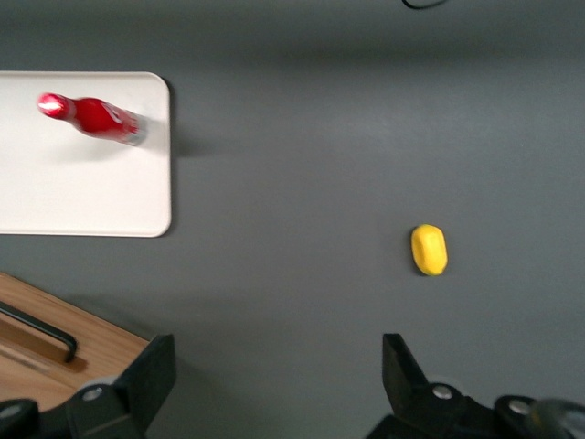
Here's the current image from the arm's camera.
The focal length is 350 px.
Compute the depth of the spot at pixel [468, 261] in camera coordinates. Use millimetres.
The distance between the lens and the spot at pixel [468, 261] is 589 mm.
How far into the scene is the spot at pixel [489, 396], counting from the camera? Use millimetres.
The estimated depth of the spot at pixel [489, 396] from the camera is 611 mm.
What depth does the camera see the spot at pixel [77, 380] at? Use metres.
The estimated depth of the spot at pixel [77, 380] from the camera is 0.462 m.
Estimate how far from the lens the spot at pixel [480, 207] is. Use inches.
Along the camera's viewing axis, the spot at pixel [480, 207] is 22.9 in out.
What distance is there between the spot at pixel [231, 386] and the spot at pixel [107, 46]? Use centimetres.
A string stretched from the spot at pixel [231, 386] to the spot at pixel [107, 46] would measure 61.1 cm.
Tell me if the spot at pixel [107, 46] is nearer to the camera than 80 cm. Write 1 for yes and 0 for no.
1
